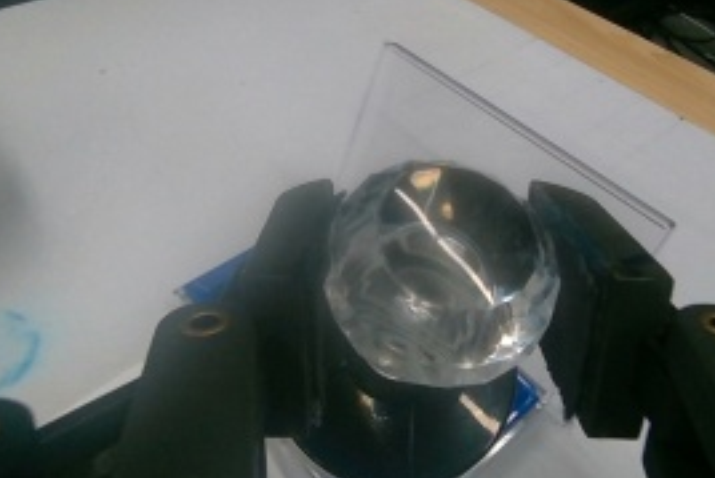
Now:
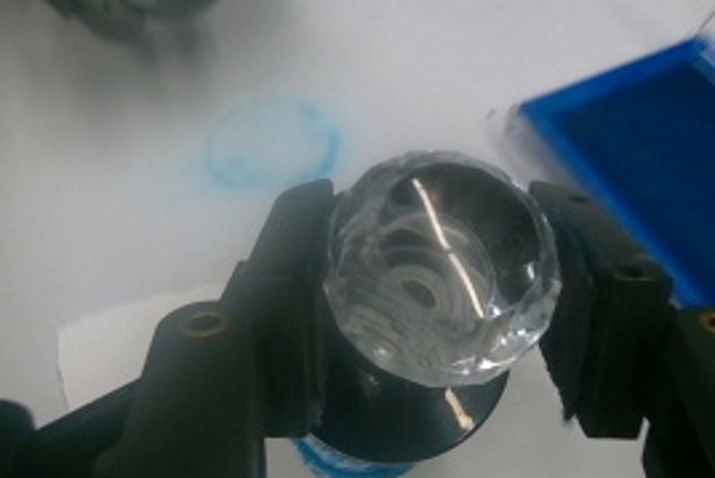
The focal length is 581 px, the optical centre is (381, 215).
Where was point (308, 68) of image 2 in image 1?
[20, 276]
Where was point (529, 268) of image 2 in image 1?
moved
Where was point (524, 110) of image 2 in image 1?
[190, 289]
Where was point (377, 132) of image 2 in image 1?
[75, 326]
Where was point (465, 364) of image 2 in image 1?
moved
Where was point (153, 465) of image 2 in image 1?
on the gripper
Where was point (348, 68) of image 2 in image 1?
[57, 270]
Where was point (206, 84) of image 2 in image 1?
out of view
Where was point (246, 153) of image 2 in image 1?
out of view
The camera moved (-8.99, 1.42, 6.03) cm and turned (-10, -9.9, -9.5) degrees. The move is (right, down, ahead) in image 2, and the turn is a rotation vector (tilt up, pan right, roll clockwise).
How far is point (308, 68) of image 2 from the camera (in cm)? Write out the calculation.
In image 1: (20, 276)
Lens distortion: small
Corrected for the turn = (20, 276) rotated by (10, 9.9, 9.5) degrees = (149, 126)
Disparity in x = 149 - 308 = -159 px
Pixels from centre = 149 - 381 = -232 px
Depth = (focal length × move right - pixels from centre × move ahead) / disparity = (581 × (-8.99) - (-232) × 6.03) / (-159) = (-5223.19 - (-1398.96)) / (-159) = -3824.23 / (-159) = 24.1 cm
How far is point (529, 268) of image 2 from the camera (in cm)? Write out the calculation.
In image 1: it moved, so can't triangulate
Depth by eye ≈ 8.5 cm
